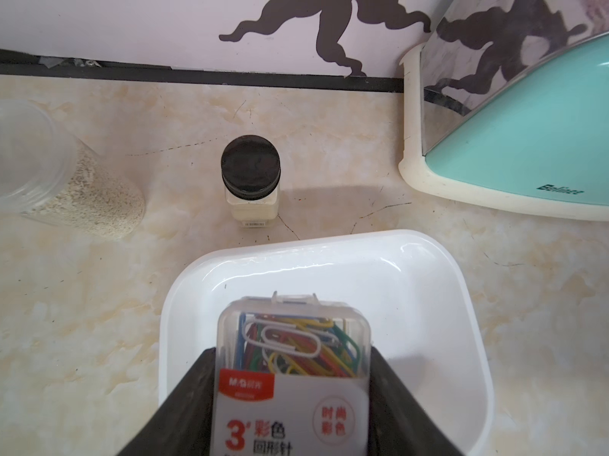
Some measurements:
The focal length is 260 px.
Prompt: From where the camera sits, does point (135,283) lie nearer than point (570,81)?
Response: Nope

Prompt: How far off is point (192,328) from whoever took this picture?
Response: Around 223 millimetres

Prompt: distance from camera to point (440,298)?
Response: Around 244 millimetres

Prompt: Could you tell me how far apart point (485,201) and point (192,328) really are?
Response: Around 326 millimetres

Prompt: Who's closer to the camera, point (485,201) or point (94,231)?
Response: Point (94,231)

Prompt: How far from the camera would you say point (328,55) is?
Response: Around 314 millimetres

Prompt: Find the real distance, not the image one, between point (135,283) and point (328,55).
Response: Around 325 millimetres

